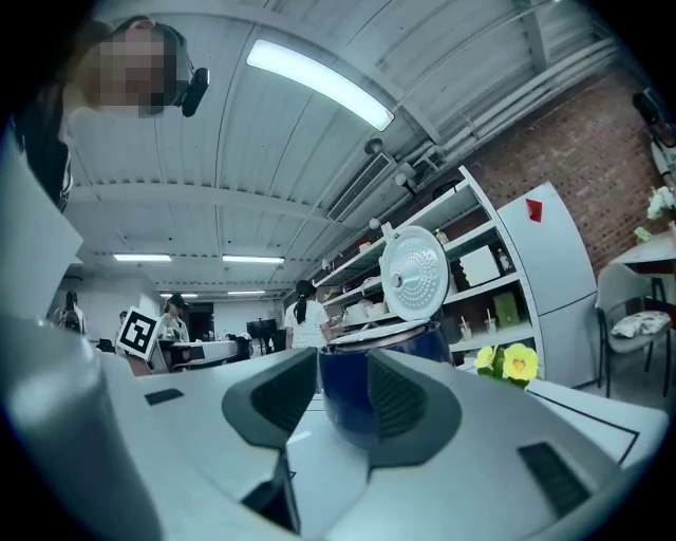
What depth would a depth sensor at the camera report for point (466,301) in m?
About 1.50 m.

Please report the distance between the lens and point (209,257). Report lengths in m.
About 2.93 m.

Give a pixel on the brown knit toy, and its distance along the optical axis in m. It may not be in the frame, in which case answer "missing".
missing

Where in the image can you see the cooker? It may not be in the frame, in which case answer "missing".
(354,386)

